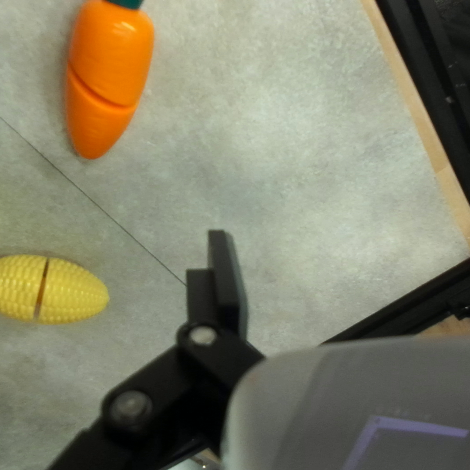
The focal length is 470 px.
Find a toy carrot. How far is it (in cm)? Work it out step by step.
Location: (109, 56)
Edges: (66, 73), (144, 82)
Span in the image = √((144 − 66)² + (82 − 73)²) = 79 px
True span ≈ 3.2 cm
Distance = focal length × true span / span in the image = 470 × 3.2 / 79 = 19.0 cm
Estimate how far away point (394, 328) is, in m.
0.330
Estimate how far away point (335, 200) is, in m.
0.278
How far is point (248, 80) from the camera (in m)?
0.231
